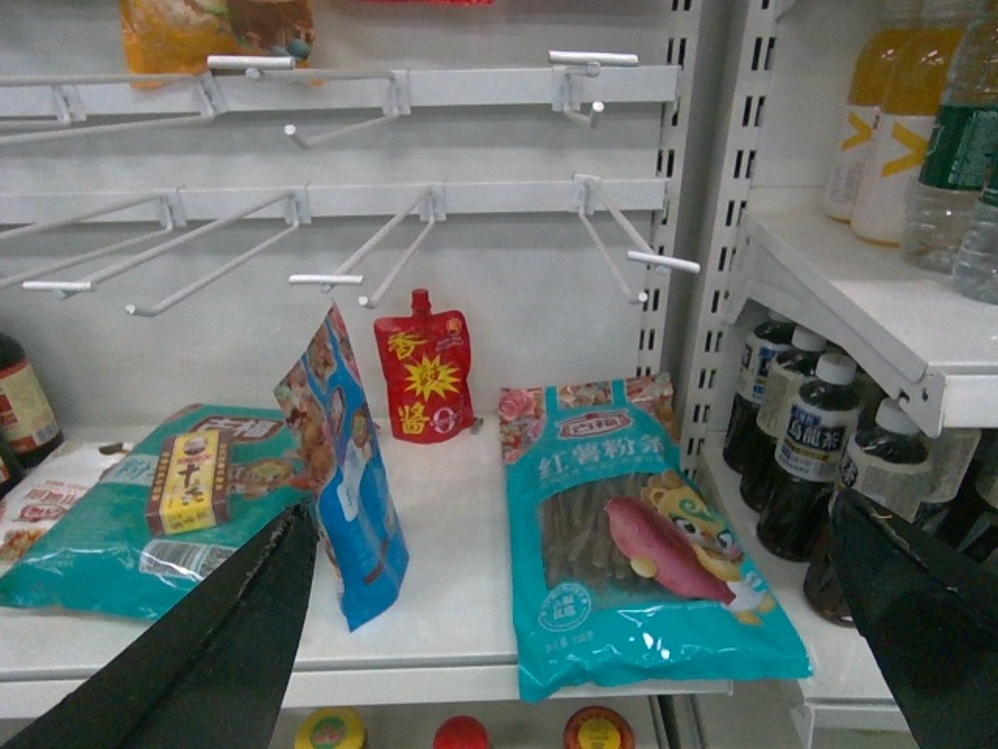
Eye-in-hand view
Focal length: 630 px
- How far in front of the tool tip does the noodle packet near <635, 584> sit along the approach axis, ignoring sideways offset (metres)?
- 0.253 metres forward.
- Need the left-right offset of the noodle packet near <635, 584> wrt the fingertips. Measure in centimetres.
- From here, 8.6 centimetres to the right.
